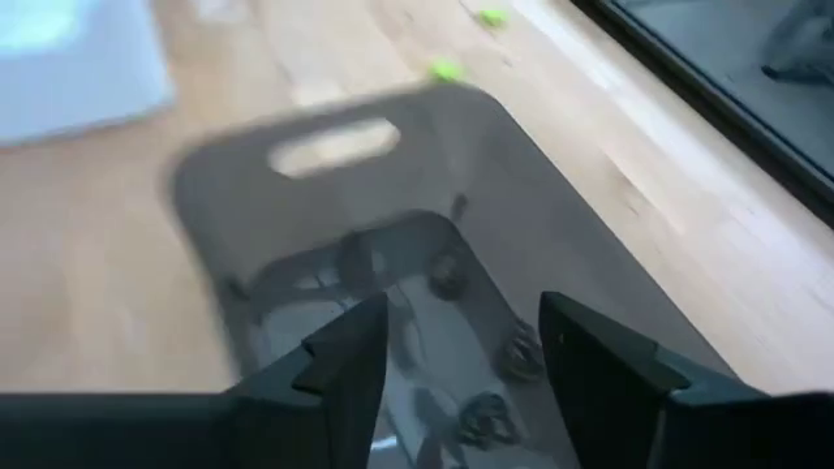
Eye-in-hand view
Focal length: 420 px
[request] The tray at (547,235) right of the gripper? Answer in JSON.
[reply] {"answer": true}
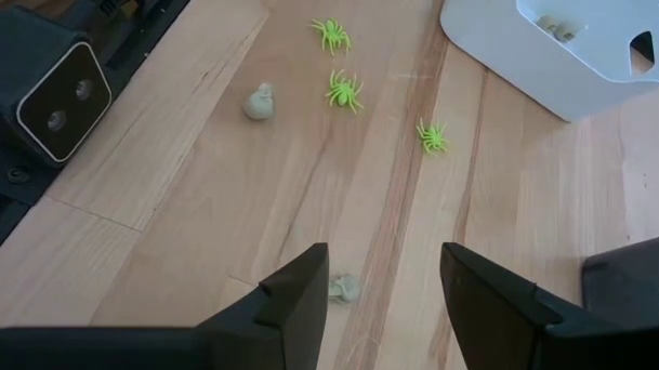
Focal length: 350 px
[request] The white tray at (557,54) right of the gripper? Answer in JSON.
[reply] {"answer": true}
